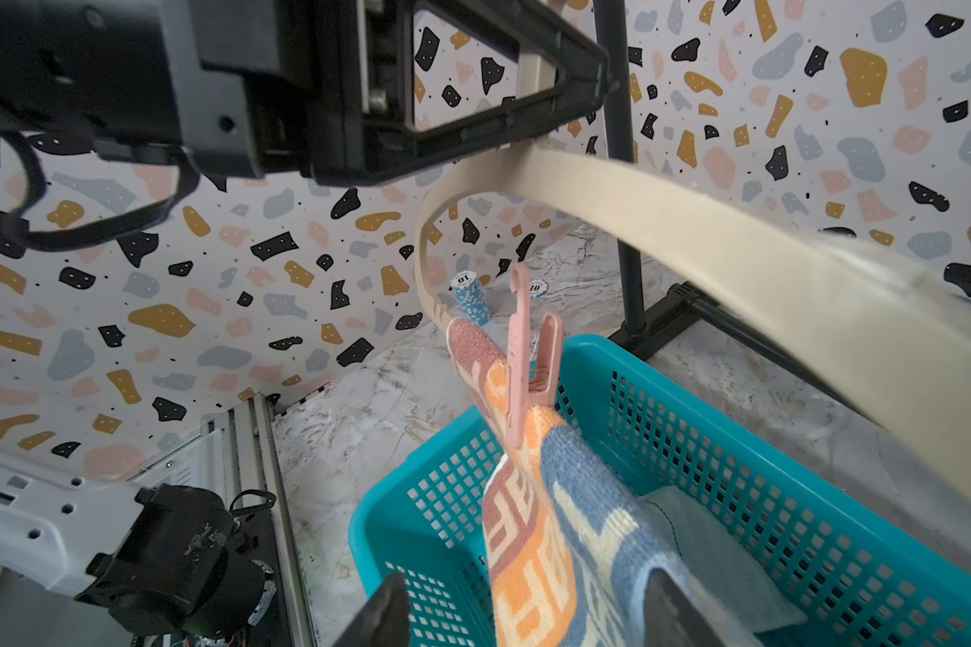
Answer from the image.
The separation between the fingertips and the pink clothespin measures 3.5 inches.
